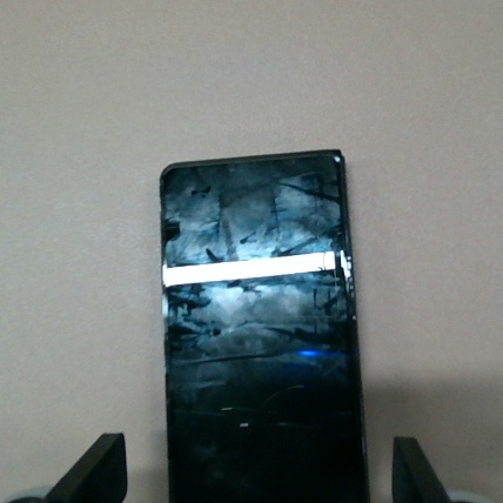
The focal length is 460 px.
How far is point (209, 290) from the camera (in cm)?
16.8
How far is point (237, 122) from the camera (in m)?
0.189
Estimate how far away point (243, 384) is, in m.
0.164
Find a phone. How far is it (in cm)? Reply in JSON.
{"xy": [261, 363], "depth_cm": 16.4}
